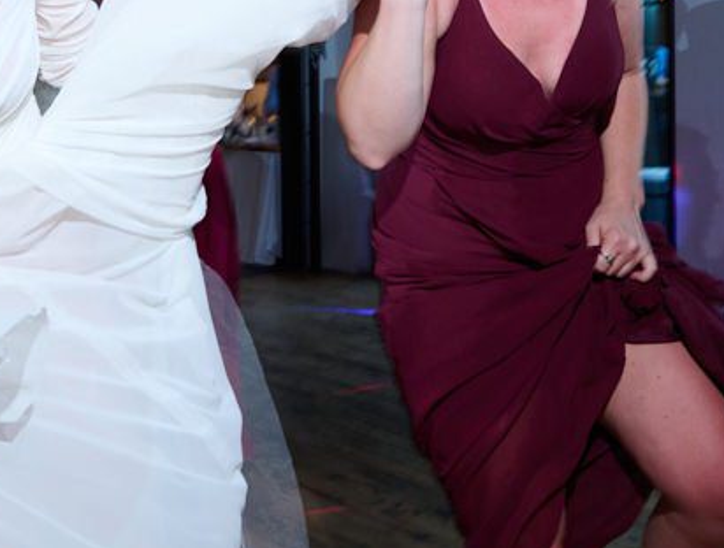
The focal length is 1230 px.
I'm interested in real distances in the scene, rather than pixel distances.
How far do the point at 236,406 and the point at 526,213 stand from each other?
587 millimetres

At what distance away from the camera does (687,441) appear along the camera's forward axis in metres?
1.92

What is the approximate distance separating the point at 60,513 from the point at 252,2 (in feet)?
2.17

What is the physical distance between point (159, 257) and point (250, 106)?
791cm

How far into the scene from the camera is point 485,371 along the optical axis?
6.12 feet

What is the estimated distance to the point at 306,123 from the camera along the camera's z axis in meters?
8.72

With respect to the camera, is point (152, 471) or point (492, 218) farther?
point (492, 218)

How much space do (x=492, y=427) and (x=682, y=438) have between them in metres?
0.29

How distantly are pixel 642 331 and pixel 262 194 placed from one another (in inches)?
281

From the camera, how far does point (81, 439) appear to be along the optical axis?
56.7 inches

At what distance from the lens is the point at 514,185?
6.37 ft

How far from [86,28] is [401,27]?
43cm

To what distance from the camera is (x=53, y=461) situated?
1.42 metres

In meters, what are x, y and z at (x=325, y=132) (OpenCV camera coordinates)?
(-0.26, -1.01, 8.77)

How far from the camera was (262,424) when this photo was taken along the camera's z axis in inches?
71.1

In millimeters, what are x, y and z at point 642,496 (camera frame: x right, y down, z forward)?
(440, 352, 2088)

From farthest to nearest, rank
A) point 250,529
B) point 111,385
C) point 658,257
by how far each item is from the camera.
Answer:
point 658,257, point 250,529, point 111,385

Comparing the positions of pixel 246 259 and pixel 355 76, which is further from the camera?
pixel 246 259

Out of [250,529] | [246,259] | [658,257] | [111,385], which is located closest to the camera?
[111,385]

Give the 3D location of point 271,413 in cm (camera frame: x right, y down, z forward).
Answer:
(-13, 20, 182)

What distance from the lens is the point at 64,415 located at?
1.44 meters

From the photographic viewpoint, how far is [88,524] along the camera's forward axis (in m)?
1.43

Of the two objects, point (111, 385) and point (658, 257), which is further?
point (658, 257)
